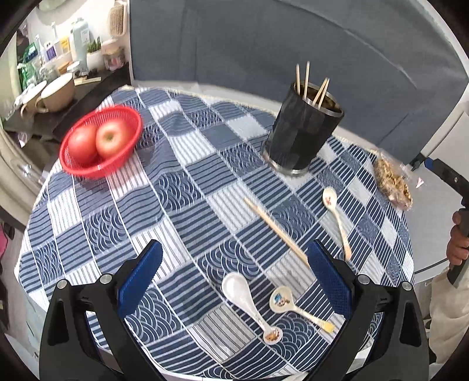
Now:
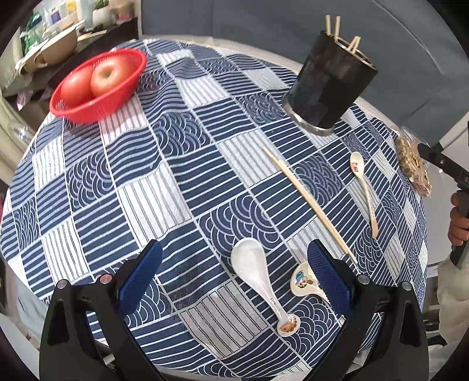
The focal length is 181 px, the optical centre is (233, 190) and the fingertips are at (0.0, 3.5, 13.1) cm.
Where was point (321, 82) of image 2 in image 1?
[292, 134]
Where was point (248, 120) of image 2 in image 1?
[231, 173]
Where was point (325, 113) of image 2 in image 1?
[298, 159]
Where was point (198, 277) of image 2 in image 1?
[198, 302]
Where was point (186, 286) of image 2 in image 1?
[191, 309]
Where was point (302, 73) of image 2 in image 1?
[276, 125]
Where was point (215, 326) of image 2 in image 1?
[214, 338]
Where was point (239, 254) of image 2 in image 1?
[229, 284]
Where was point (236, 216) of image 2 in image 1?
[225, 256]
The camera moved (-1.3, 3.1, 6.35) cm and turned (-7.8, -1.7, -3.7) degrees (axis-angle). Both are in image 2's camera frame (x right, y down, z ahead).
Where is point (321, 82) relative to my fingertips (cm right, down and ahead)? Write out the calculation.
Match in image 1: (292, 134)
Lens distortion: too large to triangulate
Depth: about 20.4 cm
Right of the camera: about 12.8 cm
Down from the camera: about -15.6 cm
Offset = (right, down, depth) - fingertips = (12.8, -15.6, 20.4) - (0.0, 3.5, 13.1) = (12.8, -19.1, 7.3) cm
Would closing now pinch that exact spot? no
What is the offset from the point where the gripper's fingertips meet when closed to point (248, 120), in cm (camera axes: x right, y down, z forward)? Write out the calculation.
Match in image 1: (231, 173)
Lens distortion: too large to triangulate
Depth: about 26.0 cm
Right of the camera: about 2.3 cm
Down from the camera: about -10.7 cm
Offset = (right, down, depth) - fingertips = (2.3, -10.7, 26.0) - (0.0, 3.5, 13.1) = (2.3, -14.2, 12.9) cm
Would closing now pinch that exact spot? no
